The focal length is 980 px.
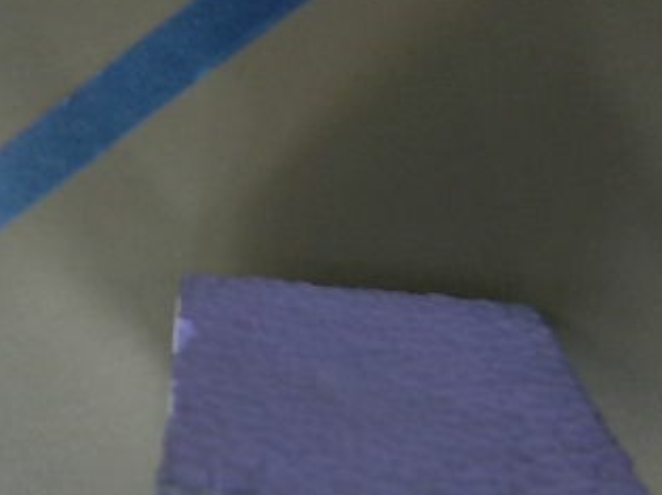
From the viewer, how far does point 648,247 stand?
0.161 meters

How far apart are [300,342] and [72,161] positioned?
49mm

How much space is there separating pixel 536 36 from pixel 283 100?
0.126 ft

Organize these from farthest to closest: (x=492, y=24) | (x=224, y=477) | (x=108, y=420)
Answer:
(x=108, y=420)
(x=492, y=24)
(x=224, y=477)

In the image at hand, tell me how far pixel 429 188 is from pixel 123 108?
0.049 metres

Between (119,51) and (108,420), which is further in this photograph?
(108,420)

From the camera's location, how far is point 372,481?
0.112m

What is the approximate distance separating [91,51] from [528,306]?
0.079 meters

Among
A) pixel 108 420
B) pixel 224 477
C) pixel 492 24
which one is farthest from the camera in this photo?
pixel 108 420

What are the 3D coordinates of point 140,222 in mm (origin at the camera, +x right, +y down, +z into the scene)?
(-31, -4, 158)

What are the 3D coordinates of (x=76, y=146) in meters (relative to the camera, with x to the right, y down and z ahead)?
(-0.040, -0.016, 0.154)

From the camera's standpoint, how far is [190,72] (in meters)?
0.150

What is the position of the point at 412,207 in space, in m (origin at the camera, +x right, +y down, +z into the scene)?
(0.013, -0.006, 0.158)

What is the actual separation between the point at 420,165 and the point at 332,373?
0.041 metres

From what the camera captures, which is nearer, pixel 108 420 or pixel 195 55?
pixel 195 55

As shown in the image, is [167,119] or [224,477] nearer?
[224,477]

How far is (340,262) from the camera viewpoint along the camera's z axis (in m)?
0.161

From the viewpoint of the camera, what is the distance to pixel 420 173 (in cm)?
15.6

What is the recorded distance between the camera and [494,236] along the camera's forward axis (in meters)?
0.160

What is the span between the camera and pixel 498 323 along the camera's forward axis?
150mm

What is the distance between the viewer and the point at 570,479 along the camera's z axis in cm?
11.7

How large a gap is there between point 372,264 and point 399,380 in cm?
3.3

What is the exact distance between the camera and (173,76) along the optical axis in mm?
150
